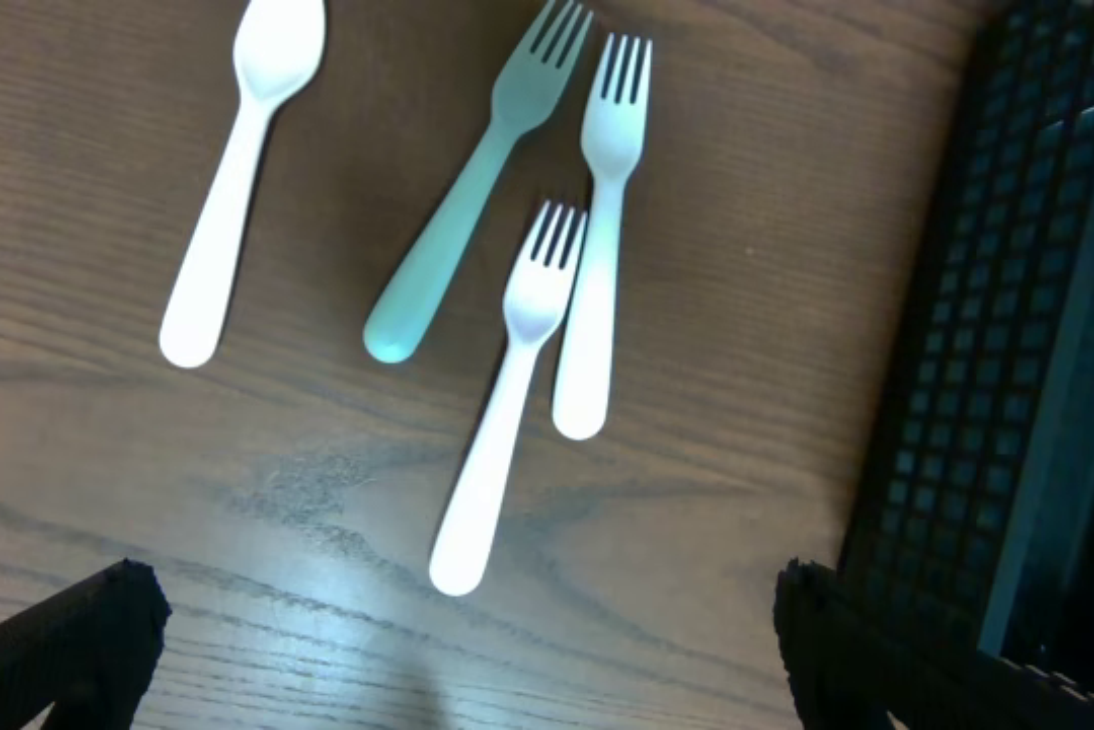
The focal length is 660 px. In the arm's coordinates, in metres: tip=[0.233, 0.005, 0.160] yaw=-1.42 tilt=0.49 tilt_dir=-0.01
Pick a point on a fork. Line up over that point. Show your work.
Fork: at (535, 297)
Spot straight below the gripper: (423, 459)
Offset right in the picture ≈ 0.044 m
Offset up in the picture ≈ 0.065 m
Picture right, in the arm's axes = (cos(yaw), sin(yaw)) = (cos(-1.42), sin(-1.42)) = (0.150, -0.989)
Picture up, in the arm's axes = (-sin(yaw), cos(yaw)) = (0.989, 0.150)
Move = offset right * picture right + offset up * picture up = 0.044 * (0.150, -0.989) + 0.065 * (0.989, 0.150) = (0.071, -0.034) m
Target = tip + move = (0.233, 0.005) + (0.071, -0.034) = (0.304, -0.029) m
Length of the move = sqrt(0.071^2 + (-0.034)^2) = 0.079 m
Lined up to begin with (within 0.02 m)? 0.079 >= 0.02, so no
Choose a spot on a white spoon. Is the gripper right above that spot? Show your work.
White spoon: at (280, 41)
Spot straight below the gripper: (423, 459)
Offset right in the picture ≈ -0.058 m
Offset up in the picture ≈ 0.164 m
Picture right, in the arm's axes = (cos(yaw), sin(yaw)) = (cos(-1.42), sin(-1.42)) = (0.150, -0.989)
Picture up, in the arm's axes = (-sin(yaw), cos(yaw)) = (0.989, 0.150)
Move = offset right * picture right + offset up * picture up = -0.058 * (0.150, -0.989) + 0.164 * (0.989, 0.150) = (0.153, 0.082) m
Target = tip + move = (0.233, 0.005) + (0.153, 0.082) = (0.386, 0.087) m
Length of the move = sqrt(0.153^2 + 0.082^2) = 0.174 m
Lined up (within 0.02 m)? 0.174 >= 0.02, so no
